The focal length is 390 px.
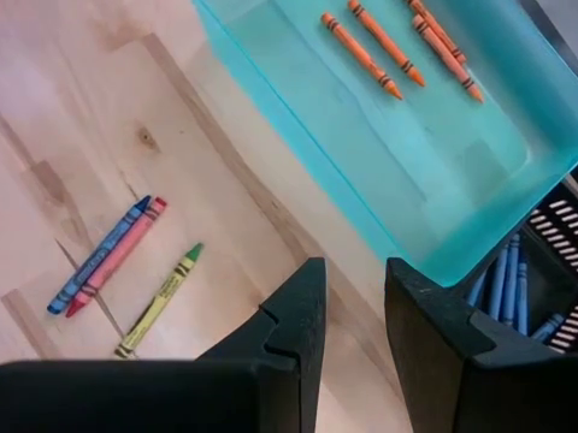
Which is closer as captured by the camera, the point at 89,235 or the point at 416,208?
the point at 89,235

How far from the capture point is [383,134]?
30.3cm

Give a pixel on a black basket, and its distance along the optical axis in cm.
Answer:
(544, 277), 29.6 cm

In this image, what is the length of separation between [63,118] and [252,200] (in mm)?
139

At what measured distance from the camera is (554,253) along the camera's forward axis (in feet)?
0.965

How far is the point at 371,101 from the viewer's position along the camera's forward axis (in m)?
0.306

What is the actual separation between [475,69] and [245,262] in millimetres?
247

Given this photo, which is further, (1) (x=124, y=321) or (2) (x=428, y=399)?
(1) (x=124, y=321)

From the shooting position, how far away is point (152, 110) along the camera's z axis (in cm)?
28.8

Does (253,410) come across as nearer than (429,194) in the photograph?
Yes

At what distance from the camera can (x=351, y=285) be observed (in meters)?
0.282

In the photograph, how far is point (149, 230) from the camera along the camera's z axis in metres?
0.274

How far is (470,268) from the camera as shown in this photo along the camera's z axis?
8.83 inches

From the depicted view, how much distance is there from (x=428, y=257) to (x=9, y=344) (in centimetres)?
28.1

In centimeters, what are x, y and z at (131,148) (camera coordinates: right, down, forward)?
(-10.8, -4.7, 28.2)

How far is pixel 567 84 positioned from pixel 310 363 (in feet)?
0.989

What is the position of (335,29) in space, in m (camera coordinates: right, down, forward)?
(0.037, -0.148, 0.305)

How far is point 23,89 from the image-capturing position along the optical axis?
281mm
